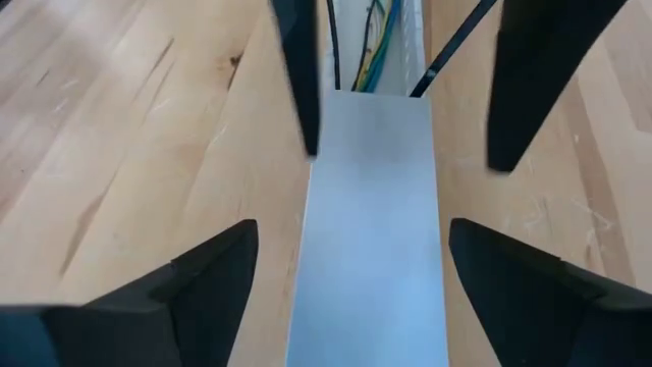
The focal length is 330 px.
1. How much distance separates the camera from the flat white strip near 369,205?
120 mm.
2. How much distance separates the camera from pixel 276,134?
198 mm.
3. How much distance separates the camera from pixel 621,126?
209 mm.
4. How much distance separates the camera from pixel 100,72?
218 mm.
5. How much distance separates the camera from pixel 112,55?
227 mm.
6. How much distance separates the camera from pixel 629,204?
184 mm.
